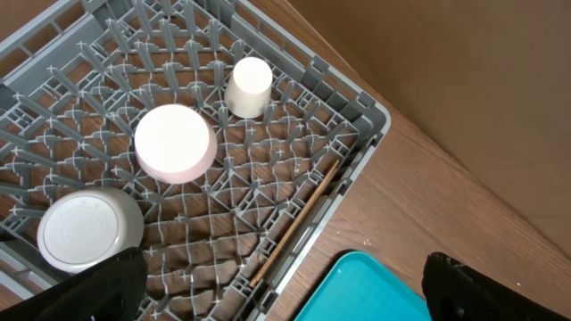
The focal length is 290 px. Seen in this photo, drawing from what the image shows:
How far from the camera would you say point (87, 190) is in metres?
0.36

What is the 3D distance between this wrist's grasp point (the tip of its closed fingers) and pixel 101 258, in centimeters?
34.6

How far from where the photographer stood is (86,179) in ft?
1.46

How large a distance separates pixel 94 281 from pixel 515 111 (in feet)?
1.78

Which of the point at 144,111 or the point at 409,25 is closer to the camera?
the point at 409,25

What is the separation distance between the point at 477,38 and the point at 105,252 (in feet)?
1.81

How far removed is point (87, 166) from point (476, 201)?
0.72 meters

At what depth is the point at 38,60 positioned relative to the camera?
42.4 cm

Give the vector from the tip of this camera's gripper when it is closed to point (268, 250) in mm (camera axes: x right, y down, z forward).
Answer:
(-27, 110, 374)

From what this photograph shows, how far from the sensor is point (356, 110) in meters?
0.51

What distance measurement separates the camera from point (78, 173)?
1.445 ft

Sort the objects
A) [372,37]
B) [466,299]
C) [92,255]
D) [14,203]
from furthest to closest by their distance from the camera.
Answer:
[372,37] → [14,203] → [92,255] → [466,299]

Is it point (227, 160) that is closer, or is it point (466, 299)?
point (466, 299)

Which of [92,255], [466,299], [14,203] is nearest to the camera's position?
[466,299]

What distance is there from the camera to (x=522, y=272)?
1.888ft

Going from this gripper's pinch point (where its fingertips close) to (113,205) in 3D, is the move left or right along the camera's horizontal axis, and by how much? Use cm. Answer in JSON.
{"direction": "left", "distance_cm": 21.7}

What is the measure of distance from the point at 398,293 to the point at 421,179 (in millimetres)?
221

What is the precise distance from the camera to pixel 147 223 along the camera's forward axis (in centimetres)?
44.3

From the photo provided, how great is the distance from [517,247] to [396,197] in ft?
0.93

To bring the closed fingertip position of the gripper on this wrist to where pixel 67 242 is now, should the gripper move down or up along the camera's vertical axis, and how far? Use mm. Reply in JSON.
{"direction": "down", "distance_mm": 63}

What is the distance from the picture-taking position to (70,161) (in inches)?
17.29

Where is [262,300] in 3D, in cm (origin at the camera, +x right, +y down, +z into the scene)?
(-3.1, 18.4, 38.4)

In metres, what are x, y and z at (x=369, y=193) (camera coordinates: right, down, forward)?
(0.157, 0.060, 0.546)

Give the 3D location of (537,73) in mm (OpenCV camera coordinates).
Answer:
(324, -113, 369)

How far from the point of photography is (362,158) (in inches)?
17.59

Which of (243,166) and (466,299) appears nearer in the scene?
(466,299)

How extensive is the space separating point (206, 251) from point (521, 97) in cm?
51.5
